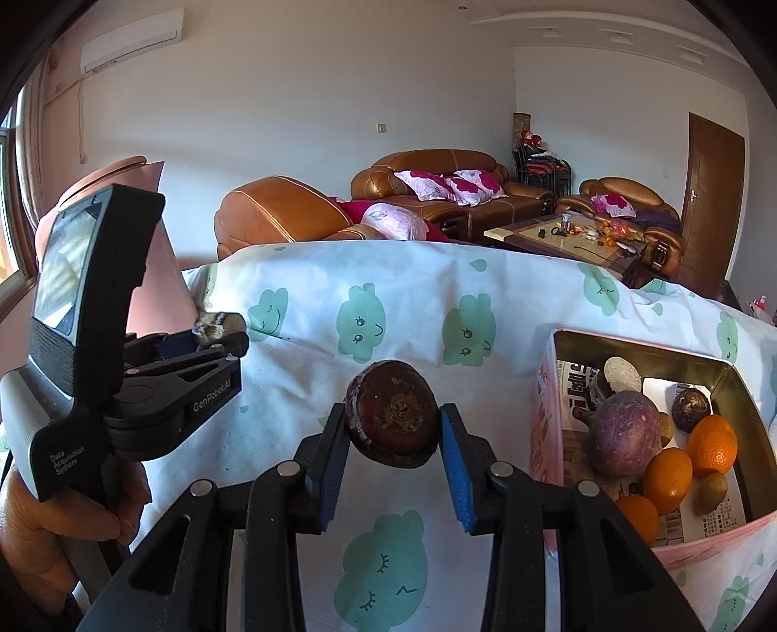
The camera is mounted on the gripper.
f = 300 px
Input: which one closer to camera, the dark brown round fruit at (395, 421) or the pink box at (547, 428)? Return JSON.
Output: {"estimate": "dark brown round fruit"}
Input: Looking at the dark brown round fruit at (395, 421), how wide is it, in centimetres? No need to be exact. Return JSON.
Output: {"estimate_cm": 4}
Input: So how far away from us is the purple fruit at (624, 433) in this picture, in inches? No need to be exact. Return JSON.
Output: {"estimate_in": 4}
